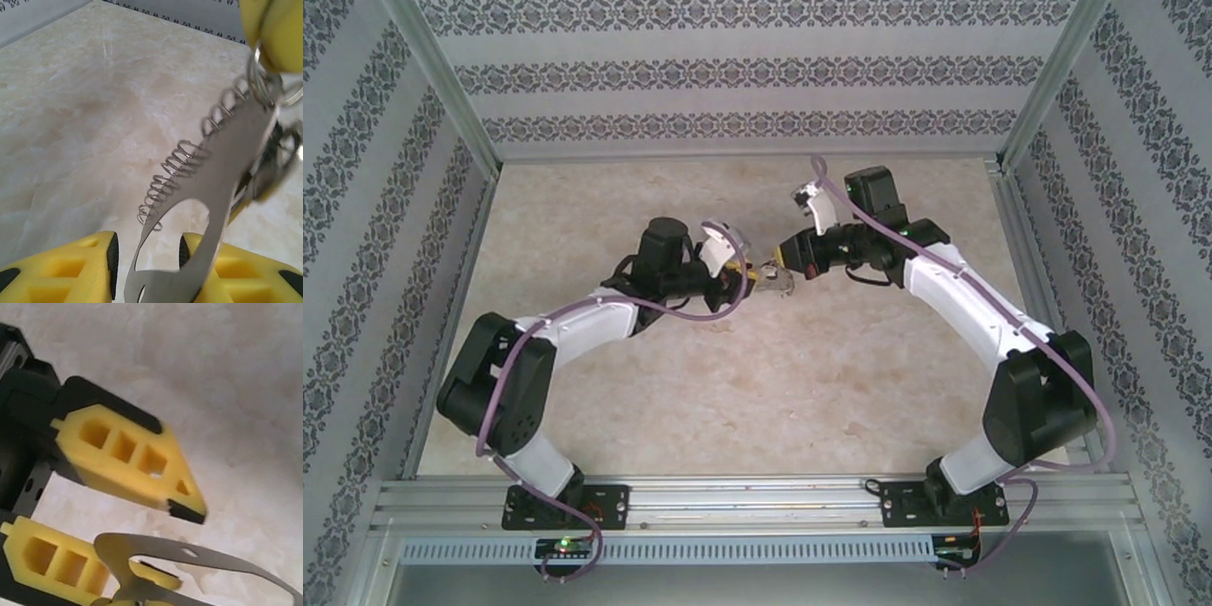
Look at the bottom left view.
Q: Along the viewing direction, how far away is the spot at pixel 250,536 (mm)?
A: It's about 308mm away.
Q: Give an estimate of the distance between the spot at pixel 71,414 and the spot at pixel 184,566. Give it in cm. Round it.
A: Approximately 20cm.
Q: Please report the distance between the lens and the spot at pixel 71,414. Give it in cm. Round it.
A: Around 16cm.
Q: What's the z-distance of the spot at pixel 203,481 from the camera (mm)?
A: Approximately 342mm.
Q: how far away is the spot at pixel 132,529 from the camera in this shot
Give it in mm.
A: About 356mm from the camera.
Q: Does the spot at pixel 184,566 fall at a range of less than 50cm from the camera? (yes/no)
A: Yes.
